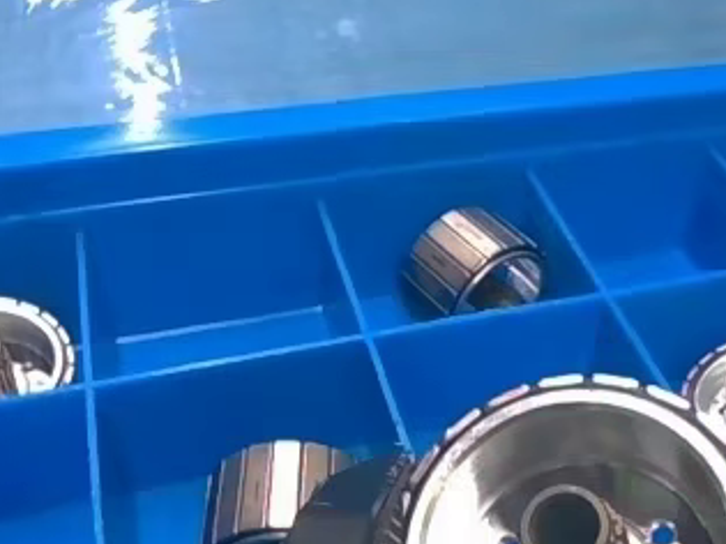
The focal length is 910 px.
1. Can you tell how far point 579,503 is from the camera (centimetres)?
8.3 cm
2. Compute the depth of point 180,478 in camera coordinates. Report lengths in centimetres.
20.0 cm
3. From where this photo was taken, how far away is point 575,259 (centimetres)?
21.5 cm
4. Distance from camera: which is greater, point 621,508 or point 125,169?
Point 125,169
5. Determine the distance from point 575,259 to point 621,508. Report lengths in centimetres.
13.4 cm
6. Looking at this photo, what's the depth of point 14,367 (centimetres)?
20.1 cm
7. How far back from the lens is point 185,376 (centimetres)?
18.5 cm
